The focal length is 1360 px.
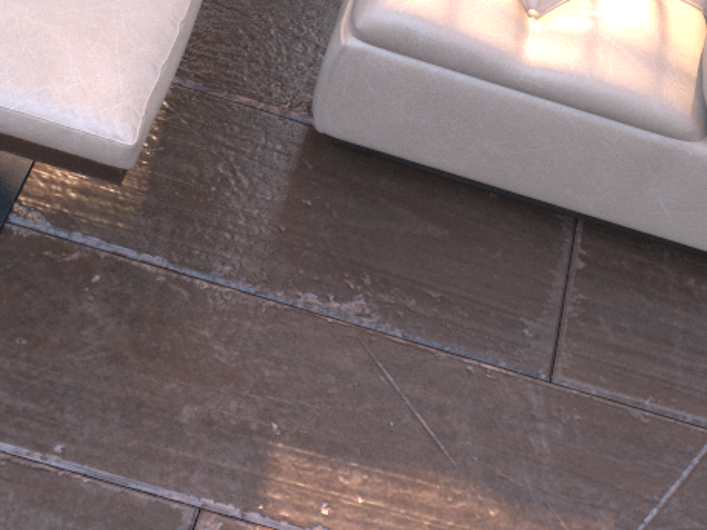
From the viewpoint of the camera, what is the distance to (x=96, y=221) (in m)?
1.86

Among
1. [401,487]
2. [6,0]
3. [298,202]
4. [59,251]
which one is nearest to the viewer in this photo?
[6,0]

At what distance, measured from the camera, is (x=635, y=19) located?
182cm

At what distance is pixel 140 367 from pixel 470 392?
43cm

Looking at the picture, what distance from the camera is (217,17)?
2.12m

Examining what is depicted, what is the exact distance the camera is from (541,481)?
1.75 m

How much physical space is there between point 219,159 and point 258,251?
166 millimetres

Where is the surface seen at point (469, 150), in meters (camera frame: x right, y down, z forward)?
(0.16, -0.16, 1.90)

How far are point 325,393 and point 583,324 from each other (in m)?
0.40

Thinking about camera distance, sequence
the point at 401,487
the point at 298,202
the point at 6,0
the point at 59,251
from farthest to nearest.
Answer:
the point at 298,202
the point at 59,251
the point at 401,487
the point at 6,0

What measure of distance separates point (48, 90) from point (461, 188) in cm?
73

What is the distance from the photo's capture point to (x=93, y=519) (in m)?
1.61

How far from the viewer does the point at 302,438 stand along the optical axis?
1.73m

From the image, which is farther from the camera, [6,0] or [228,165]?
[228,165]

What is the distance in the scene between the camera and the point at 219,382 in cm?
175

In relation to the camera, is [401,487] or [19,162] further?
[19,162]

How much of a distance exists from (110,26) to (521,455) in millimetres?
747

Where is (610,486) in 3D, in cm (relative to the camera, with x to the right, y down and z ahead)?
(34, 29, 177)

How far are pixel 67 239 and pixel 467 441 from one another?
0.60m

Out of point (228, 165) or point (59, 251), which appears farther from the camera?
point (228, 165)

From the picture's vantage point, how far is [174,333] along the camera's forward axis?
5.84 feet

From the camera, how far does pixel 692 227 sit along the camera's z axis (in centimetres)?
192

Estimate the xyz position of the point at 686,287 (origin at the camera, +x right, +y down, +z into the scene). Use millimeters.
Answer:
(490, 33, 1985)
